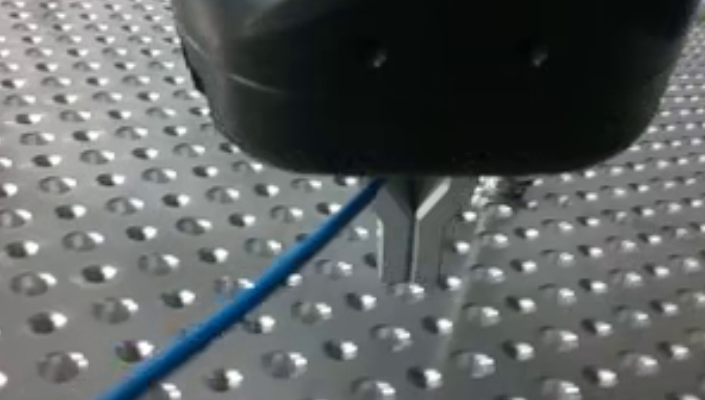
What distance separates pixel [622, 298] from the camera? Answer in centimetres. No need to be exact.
That's 20 centimetres.

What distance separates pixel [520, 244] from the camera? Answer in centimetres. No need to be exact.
That's 22 centimetres.

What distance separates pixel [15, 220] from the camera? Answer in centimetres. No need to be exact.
That's 19 centimetres.

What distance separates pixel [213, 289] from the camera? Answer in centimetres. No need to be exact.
That's 17 centimetres.

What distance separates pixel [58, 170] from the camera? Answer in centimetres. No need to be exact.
That's 21 centimetres.

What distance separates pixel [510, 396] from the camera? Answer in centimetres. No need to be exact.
That's 16 centimetres.

